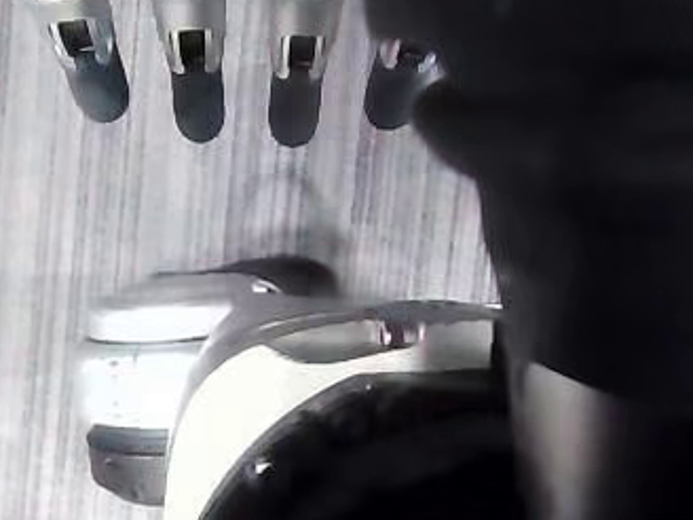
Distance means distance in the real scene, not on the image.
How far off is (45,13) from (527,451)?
0.415 feet

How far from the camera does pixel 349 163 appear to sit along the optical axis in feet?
2.12

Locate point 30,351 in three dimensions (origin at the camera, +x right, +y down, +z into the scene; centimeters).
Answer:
(-31.4, 9.1, 59.7)

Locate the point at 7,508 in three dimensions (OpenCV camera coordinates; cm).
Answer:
(-34.1, 25.0, 59.2)

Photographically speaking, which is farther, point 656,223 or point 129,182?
point 129,182

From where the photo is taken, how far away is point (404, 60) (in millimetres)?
184

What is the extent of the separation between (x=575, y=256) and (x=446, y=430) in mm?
43

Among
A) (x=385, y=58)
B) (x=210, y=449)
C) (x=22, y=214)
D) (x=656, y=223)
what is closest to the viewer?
(x=656, y=223)

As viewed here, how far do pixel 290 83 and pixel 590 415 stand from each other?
0.451 feet

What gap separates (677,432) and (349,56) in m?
0.61

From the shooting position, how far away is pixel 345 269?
0.65 m

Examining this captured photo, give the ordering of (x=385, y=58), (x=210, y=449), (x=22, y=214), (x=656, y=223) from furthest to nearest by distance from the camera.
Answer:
(x=22, y=214) → (x=385, y=58) → (x=210, y=449) → (x=656, y=223)

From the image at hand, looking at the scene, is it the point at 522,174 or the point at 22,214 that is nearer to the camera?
the point at 522,174

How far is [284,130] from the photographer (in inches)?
8.22

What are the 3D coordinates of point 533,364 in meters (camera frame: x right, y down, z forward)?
(0.021, 0.012, 0.075)

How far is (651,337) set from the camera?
0.07 meters

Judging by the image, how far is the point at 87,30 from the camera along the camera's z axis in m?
0.14

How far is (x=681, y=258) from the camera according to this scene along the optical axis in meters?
0.07

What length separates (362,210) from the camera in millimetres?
651

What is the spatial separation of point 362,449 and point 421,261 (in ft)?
1.85

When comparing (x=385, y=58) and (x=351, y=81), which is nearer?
(x=385, y=58)

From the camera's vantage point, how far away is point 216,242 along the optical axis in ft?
2.05

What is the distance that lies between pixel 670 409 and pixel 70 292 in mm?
614
